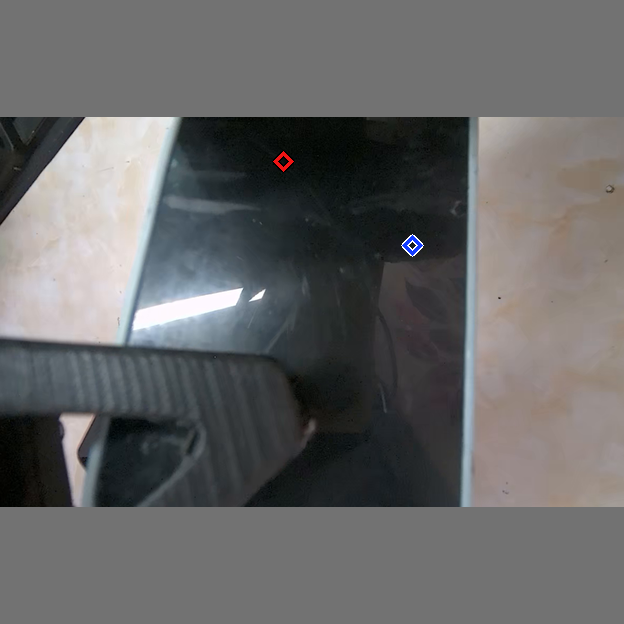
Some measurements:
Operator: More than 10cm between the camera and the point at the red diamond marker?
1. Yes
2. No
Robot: 2. No
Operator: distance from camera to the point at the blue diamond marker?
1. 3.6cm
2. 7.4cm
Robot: 2. 7.4cm
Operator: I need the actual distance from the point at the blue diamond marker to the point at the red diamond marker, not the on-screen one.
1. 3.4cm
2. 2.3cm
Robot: 1. 3.4cm
